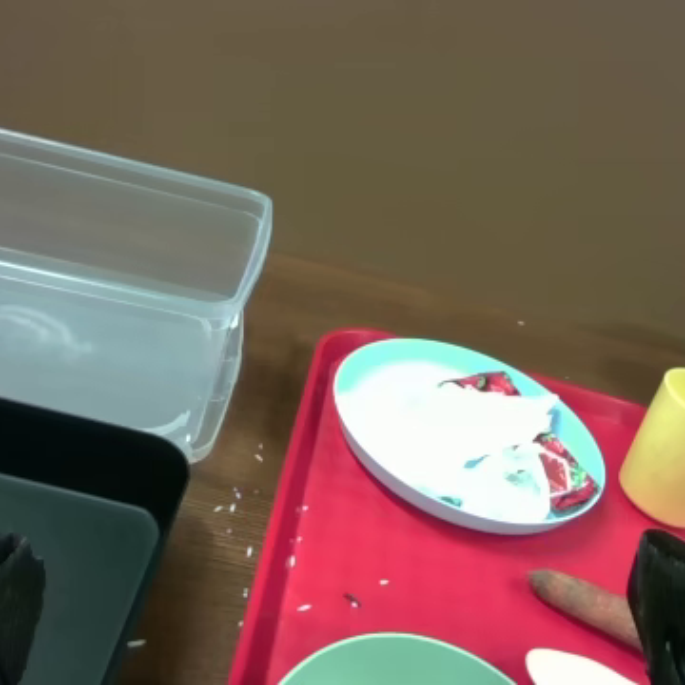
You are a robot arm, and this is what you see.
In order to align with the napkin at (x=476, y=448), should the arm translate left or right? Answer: right
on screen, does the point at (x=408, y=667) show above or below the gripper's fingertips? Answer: below
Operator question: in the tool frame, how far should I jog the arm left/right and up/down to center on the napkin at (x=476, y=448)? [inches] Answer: right by 3.6 in; down by 6.5 in
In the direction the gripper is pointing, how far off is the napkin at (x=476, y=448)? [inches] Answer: ~10.2 in
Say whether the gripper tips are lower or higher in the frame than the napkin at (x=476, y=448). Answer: lower
